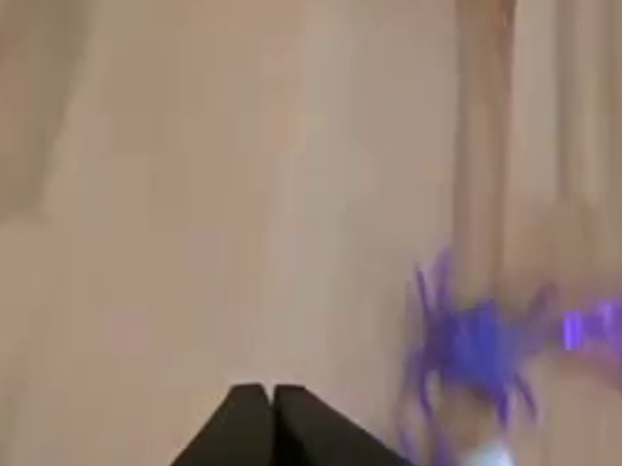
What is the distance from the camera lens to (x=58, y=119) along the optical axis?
174 mm

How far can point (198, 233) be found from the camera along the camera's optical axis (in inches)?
6.41

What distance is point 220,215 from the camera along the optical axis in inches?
6.47

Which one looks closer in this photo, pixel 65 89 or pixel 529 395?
pixel 529 395

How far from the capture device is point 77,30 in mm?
185

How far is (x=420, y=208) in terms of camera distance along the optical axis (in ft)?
0.54

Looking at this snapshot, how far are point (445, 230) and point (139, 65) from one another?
77 millimetres

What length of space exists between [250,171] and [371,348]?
45 mm

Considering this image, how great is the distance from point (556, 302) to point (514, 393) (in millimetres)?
20

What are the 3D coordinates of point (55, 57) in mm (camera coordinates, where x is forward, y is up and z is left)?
(181, 41, 59)

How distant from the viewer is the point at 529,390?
0.492 feet

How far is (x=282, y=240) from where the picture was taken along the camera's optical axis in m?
0.16

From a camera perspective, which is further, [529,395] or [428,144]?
[428,144]

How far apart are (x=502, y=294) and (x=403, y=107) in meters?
0.04

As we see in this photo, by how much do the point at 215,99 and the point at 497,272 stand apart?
0.07 metres

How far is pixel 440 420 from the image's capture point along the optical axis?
0.483 feet

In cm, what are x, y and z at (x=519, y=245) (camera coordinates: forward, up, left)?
(16.2, -0.3, -4.0)

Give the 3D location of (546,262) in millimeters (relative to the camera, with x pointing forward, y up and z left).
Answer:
(161, -6, -44)

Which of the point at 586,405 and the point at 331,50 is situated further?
the point at 331,50

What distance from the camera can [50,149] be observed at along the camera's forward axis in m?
0.17
